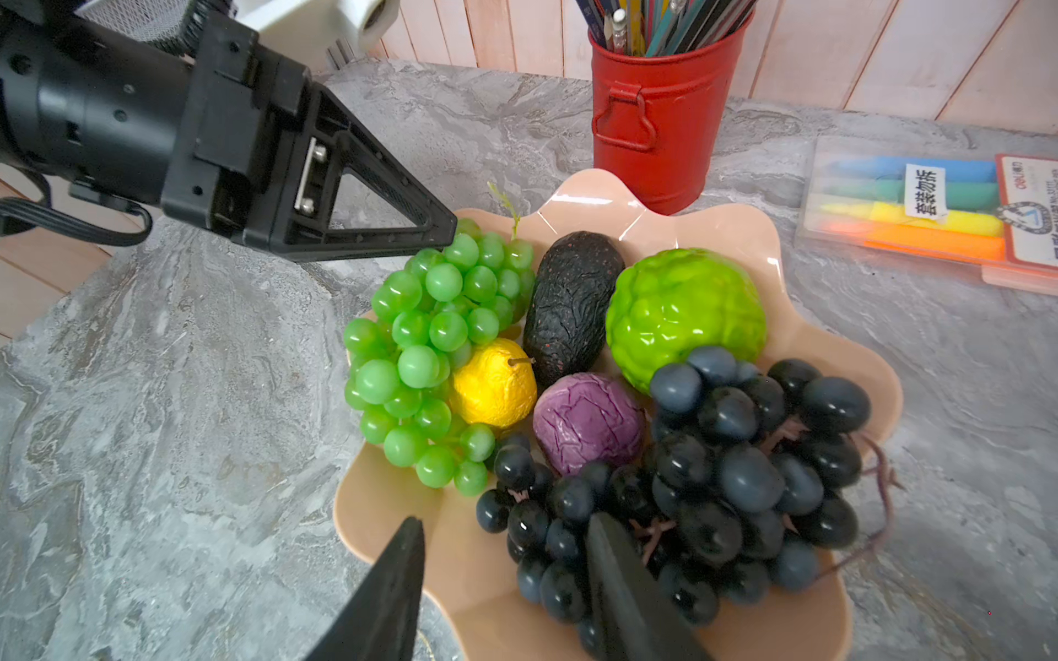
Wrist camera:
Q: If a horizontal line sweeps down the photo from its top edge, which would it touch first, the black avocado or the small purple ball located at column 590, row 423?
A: the black avocado
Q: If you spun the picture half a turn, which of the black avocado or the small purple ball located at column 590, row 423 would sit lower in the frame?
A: the black avocado
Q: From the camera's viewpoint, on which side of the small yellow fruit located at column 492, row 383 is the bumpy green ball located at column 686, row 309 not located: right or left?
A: left
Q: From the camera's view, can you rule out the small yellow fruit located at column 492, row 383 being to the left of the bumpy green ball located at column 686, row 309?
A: no
